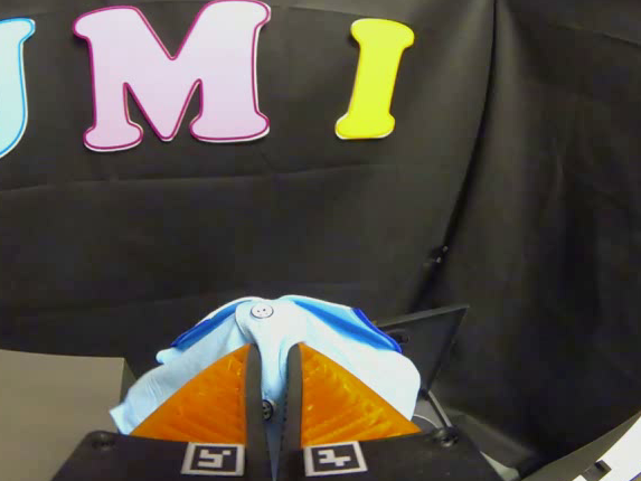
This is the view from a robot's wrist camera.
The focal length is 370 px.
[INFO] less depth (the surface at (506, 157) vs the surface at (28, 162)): surface at (28, 162)
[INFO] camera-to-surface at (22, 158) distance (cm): 51.0
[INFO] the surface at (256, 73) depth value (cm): 61.4
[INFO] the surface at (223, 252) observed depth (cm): 79.7
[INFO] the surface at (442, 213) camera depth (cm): 98.7
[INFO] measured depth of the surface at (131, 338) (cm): 83.2
